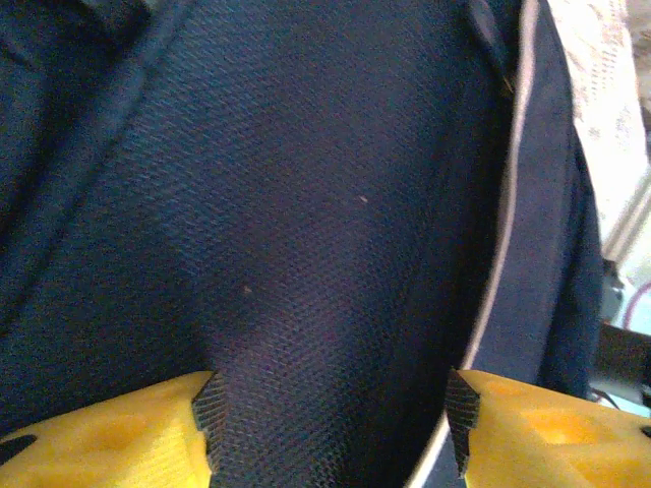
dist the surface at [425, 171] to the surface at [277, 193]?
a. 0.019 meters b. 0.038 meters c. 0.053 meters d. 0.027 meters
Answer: c
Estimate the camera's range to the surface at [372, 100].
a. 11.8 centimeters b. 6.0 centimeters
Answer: a
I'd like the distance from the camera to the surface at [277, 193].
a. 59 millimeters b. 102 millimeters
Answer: b
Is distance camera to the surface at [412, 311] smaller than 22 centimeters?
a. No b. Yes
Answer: b
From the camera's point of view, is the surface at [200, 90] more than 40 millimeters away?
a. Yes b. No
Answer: a
